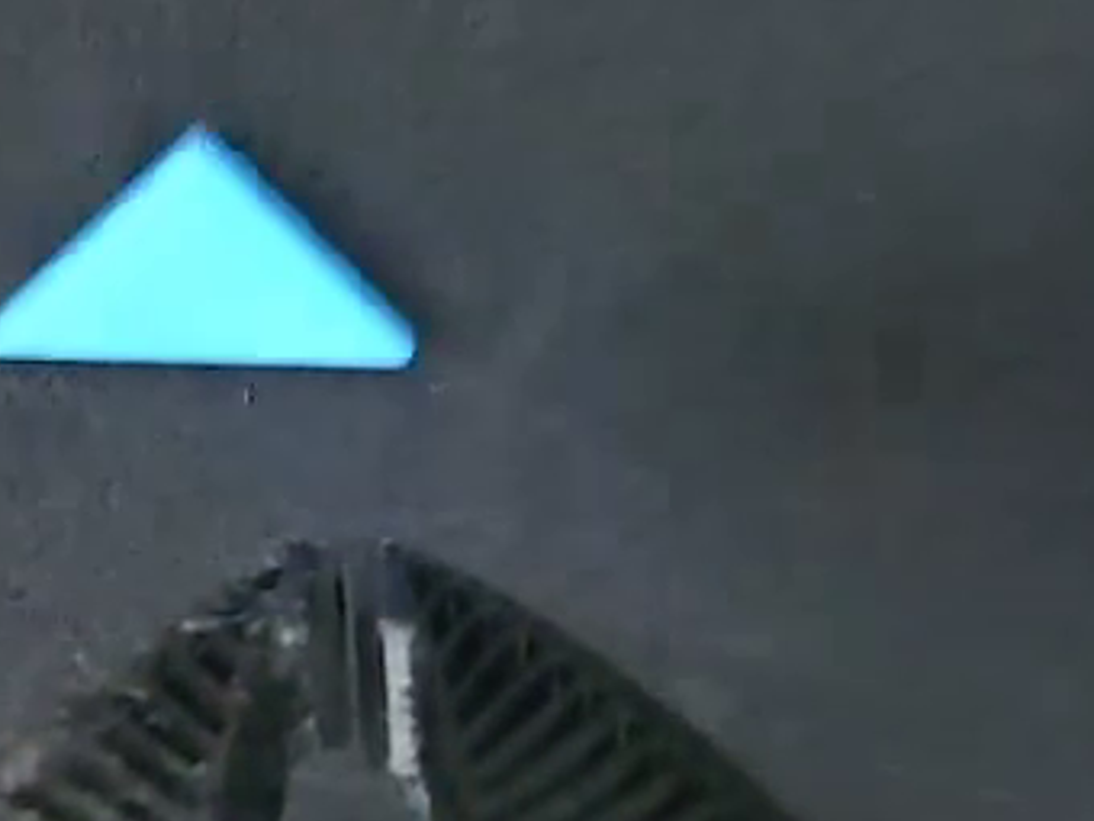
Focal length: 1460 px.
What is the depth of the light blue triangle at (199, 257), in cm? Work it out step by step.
True size ≈ 2.7 cm
Opposite edges: (197, 364), (203, 126)
Size in the image = √((203 - 197)² + (364 - 126)²) = 238 px
Distance = focal length × true size / size in the image = 1460 × 2.7 / 238 = 16.6 cm
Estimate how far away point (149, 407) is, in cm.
17.7
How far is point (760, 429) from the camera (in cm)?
18.4
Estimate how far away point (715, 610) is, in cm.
19.2
